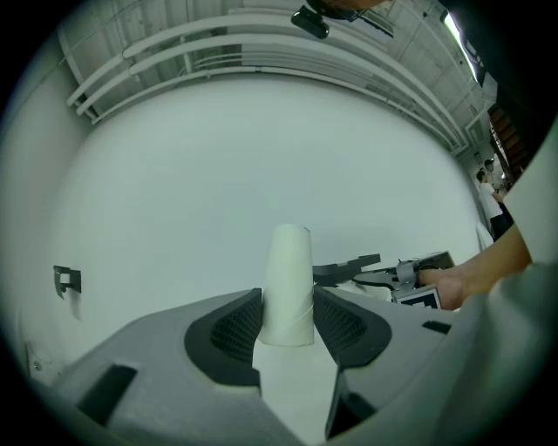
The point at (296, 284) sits 0.11 m from the camera.
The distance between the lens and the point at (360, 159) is 0.54 m.
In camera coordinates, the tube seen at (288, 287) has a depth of 0.10 m.
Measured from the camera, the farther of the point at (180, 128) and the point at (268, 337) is the point at (180, 128).
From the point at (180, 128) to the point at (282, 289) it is 0.81 m.
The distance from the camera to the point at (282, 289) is 0.10 m.
